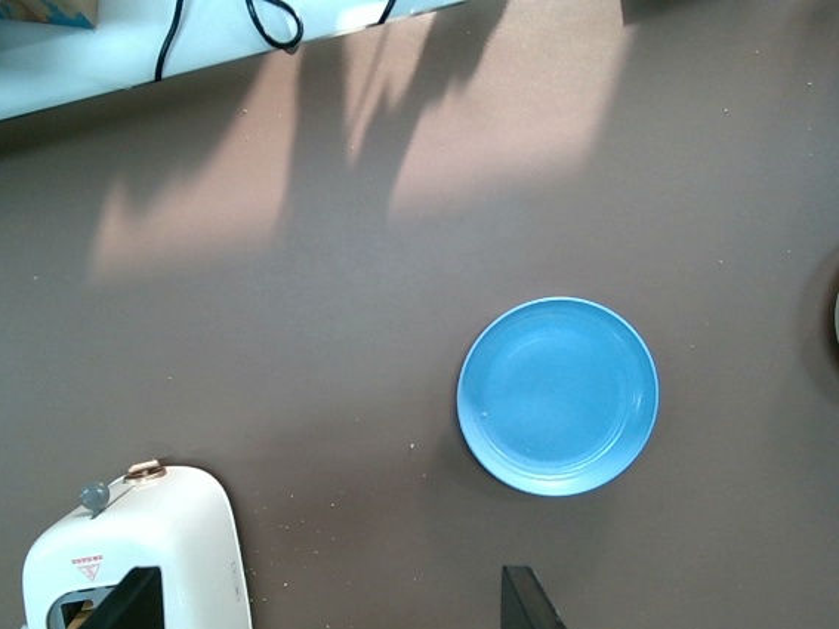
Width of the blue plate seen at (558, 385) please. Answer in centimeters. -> It's about 19.6 centimeters across.
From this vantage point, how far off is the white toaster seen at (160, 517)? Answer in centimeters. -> Roughly 45.4 centimeters.
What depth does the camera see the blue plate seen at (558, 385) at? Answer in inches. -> Depth: 22.8 inches.
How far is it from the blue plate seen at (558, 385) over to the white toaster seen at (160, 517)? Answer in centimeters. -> That's roughly 39.1 centimeters.
